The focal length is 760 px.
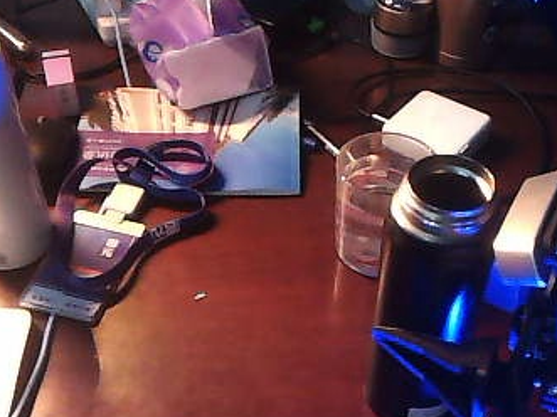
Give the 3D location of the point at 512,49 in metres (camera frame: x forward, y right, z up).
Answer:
(0.858, 0.266, 0.181)

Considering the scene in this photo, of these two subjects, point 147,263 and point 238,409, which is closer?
point 238,409

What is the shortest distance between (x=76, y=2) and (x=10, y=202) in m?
0.434

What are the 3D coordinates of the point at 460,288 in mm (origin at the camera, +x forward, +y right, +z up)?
(411, 99, -44)

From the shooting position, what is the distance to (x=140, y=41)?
787 millimetres

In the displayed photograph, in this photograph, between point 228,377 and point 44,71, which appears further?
point 44,71

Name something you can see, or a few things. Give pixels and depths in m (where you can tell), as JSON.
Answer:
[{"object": "pink box", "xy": [201, 47], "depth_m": 0.713}, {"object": "glass cup", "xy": [372, 199]}, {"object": "white charger", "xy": [434, 123], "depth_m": 0.714}]

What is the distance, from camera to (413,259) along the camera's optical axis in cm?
40.6

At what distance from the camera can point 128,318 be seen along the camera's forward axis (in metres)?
0.586

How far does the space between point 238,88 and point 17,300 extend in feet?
0.952

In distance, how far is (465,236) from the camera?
39.2 centimetres

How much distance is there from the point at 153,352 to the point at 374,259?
181mm

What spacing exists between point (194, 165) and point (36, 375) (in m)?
0.235

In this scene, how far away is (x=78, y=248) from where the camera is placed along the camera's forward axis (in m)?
0.628

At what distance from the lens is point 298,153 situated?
71.3 cm

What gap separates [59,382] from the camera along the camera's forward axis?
1.789 ft

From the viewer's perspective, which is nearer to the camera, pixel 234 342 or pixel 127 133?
pixel 234 342

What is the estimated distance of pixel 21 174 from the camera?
22.82 inches
